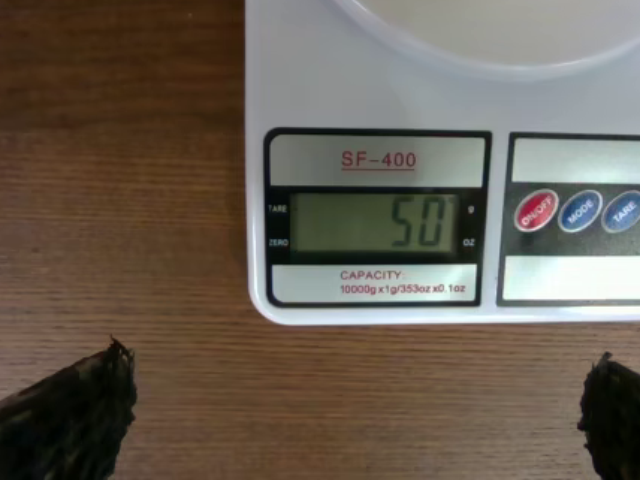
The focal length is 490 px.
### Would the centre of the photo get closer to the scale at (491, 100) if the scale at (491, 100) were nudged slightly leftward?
Yes.

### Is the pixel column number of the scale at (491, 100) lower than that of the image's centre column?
No.

